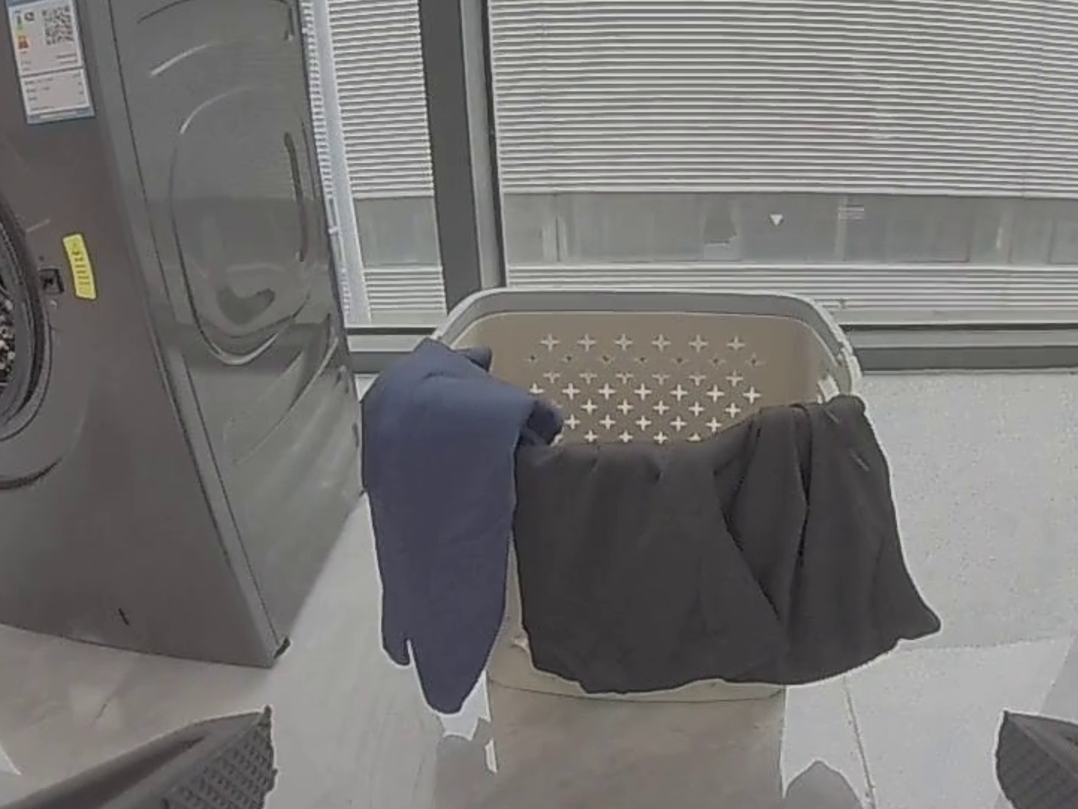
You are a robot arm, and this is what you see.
If the photo were rotated 180 degrees, which side would the black garment located at (x=748, y=552) end up on, right or left?
A: right B: left
Answer: B
Where should a robot be, right or left of the black garment located at (x=748, y=552), to pull it away from the side edge of the picture it's nearest?
A: right B: left
Answer: B
